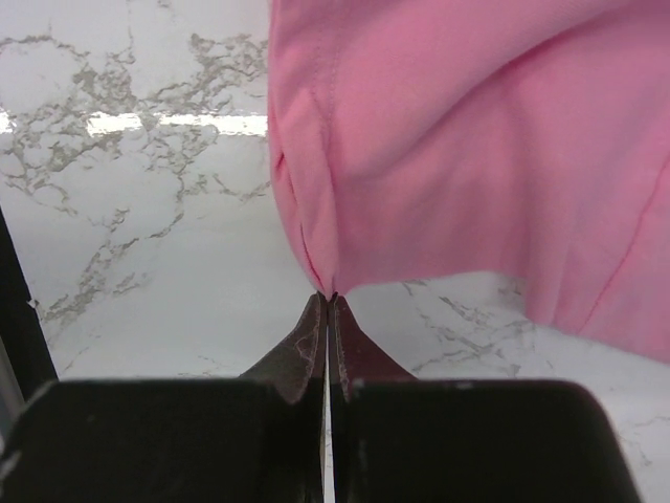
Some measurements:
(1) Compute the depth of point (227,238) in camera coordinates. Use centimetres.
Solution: It's 16.1 cm away.
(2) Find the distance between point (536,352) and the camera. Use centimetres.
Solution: Maybe 18.5 cm.
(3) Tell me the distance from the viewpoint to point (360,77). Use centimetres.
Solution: Maybe 14.7 cm.
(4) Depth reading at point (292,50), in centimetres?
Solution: I'd say 14.4 cm.
